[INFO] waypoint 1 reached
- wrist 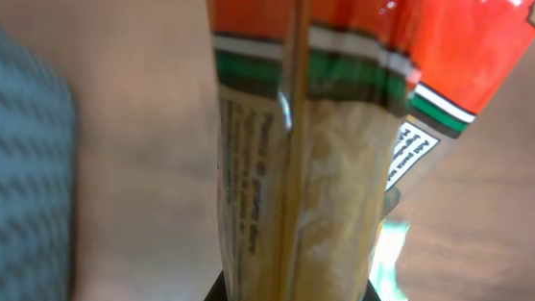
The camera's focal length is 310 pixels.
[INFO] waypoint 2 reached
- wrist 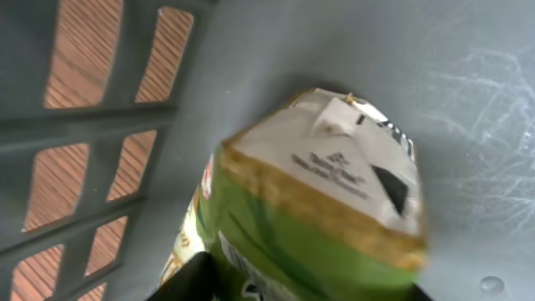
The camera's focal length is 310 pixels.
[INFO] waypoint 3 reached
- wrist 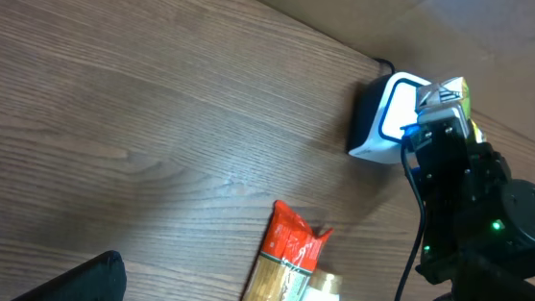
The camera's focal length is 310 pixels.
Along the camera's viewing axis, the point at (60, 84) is 14 inches out.
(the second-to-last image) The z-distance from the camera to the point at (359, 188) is 3 inches.
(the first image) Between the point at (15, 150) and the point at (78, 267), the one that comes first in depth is the point at (15, 150).
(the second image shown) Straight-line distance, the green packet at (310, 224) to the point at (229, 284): 1 inch.
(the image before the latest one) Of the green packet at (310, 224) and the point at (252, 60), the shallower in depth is the green packet at (310, 224).
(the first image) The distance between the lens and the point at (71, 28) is 17 inches.
